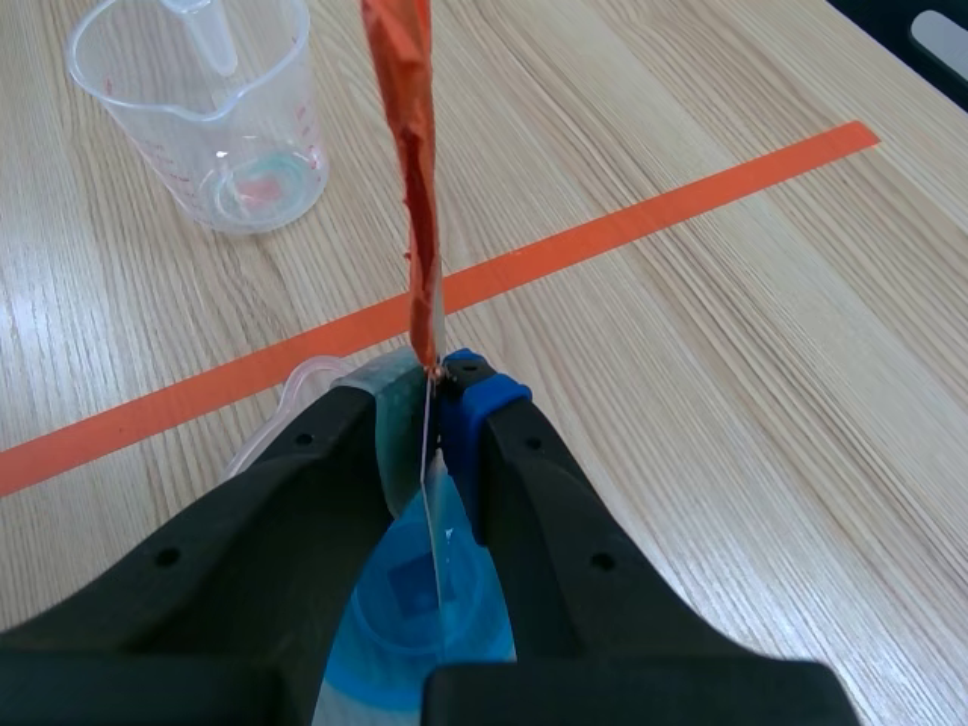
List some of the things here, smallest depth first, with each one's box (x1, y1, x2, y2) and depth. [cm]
- blue plastic cup: [324, 476, 513, 711], 19.3 cm
- orange tape strip: [0, 121, 879, 496], 25.2 cm
- clear plastic measuring cup: [67, 0, 328, 233], 30.4 cm

